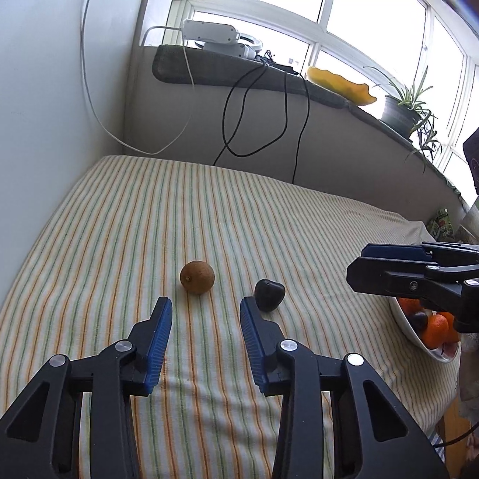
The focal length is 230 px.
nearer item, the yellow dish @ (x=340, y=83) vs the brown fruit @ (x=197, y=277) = The brown fruit
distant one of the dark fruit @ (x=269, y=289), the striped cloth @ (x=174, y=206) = The striped cloth
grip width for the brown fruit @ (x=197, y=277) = 2.5 centimetres
